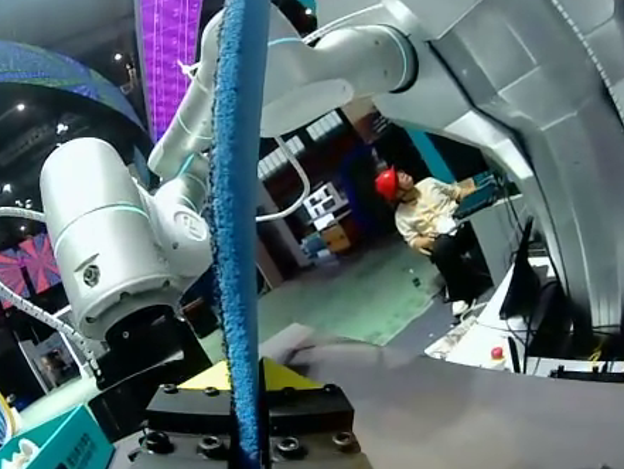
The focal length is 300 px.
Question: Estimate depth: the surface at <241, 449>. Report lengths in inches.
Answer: Approx. 2.7 inches

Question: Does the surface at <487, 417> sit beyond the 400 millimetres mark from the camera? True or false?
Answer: False

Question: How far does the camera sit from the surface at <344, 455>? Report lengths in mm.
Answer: Approx. 60 millimetres

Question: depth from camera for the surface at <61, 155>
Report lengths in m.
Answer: Approx. 0.204 metres

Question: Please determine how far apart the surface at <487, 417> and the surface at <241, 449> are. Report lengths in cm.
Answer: Approx. 27.8 centimetres

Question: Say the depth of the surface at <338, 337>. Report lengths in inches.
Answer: Approx. 24.8 inches

